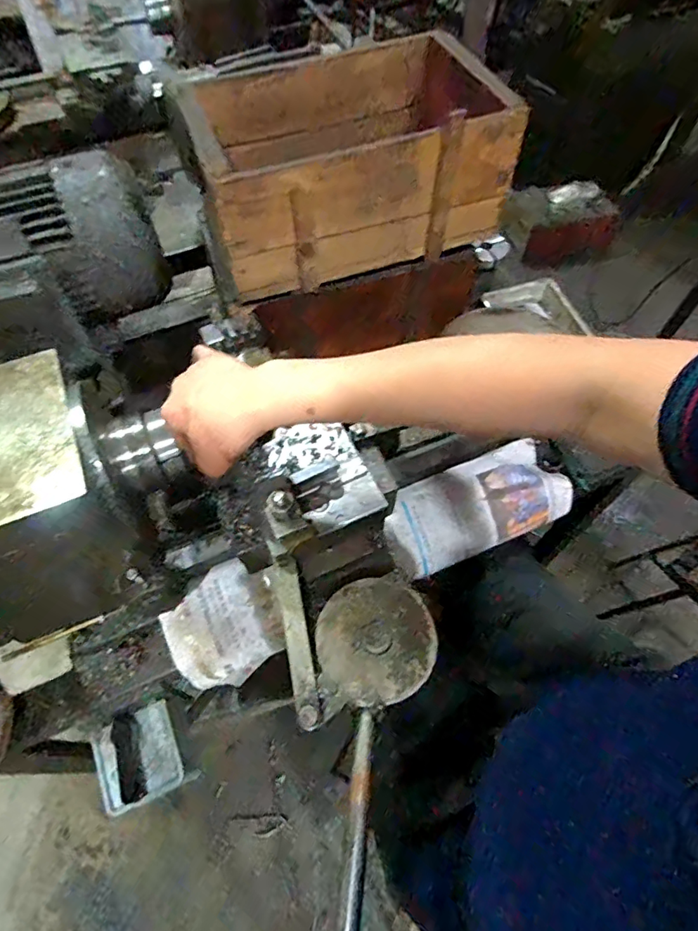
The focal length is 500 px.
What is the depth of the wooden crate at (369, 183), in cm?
63.2
